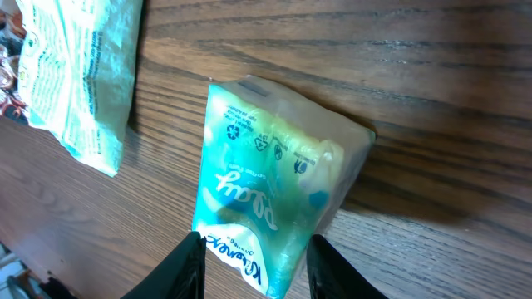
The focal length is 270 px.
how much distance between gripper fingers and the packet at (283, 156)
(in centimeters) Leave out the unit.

3.7

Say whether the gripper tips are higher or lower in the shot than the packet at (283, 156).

lower

